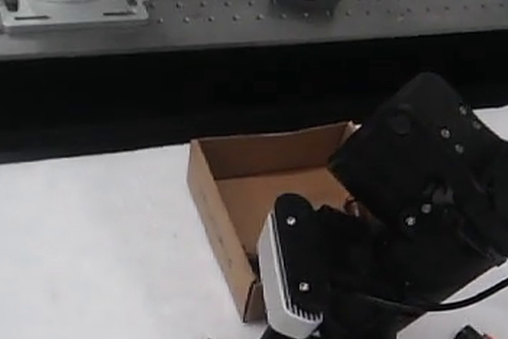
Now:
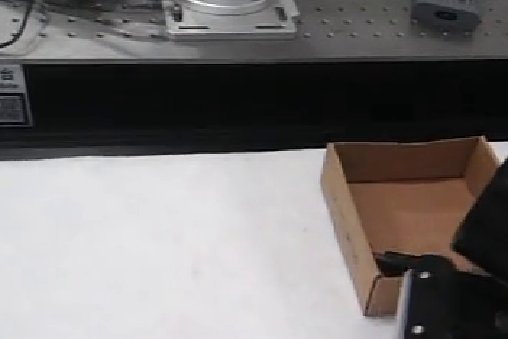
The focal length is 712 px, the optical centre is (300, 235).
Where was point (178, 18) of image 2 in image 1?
[13, 7]
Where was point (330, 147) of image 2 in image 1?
[194, 143]
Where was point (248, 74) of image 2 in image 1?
[98, 67]
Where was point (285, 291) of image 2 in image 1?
[157, 303]
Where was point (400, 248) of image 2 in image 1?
hidden
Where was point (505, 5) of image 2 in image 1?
out of view
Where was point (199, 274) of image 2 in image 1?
[59, 294]
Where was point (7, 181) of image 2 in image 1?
out of view
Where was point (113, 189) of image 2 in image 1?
out of view
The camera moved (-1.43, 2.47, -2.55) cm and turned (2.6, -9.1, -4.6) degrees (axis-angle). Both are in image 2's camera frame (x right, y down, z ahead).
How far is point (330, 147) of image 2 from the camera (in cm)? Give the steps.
Same point in image 1: (194, 143)
Lens distortion: small
With the camera's turn undone = (194, 143) rotated by (-2.6, 9.1, 4.6) degrees = (314, 173)
Disparity in y = 173 − 147 = 26 px
Pixels from centre = 173 − 235 = -62 px
Depth = (focal length × move down − pixels from centre × move ahead) ÷ disparity = (712 × 2.47 − (-62) × (-2.55)) ÷ 26 = (1758.64 − 158.1) ÷ 26 = 1600.54 ÷ 26 = 61.6 cm
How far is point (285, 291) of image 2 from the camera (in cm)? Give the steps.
Same point in image 1: (157, 303)
Lens distortion: small
With the camera's turn undone = (157, 303) rotated by (-2.6, 9.1, 4.6) degrees = (265, 327)
Disparity in y = 327 − 291 = 36 px
Pixels from centre = 327 − 235 = 92 px
Depth = (focal length × move down − pixels from centre × move ahead) ÷ disparity = (712 × 2.47 − 92 × (-2.55)) ÷ 36 = (1758.64 − (-234.6)) ÷ 36 = 1993.24 ÷ 36 = 55.4 cm
